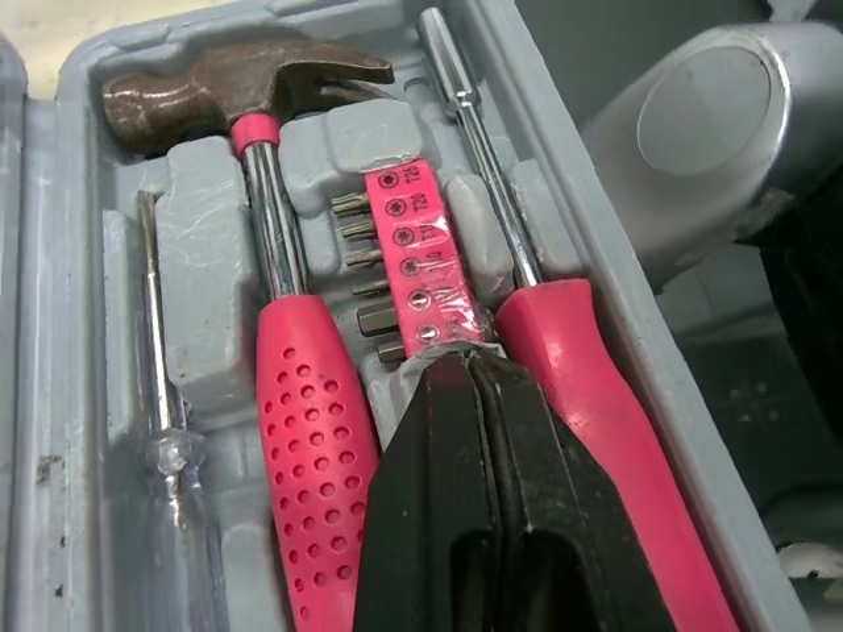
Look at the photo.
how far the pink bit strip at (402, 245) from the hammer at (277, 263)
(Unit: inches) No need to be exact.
1 inch
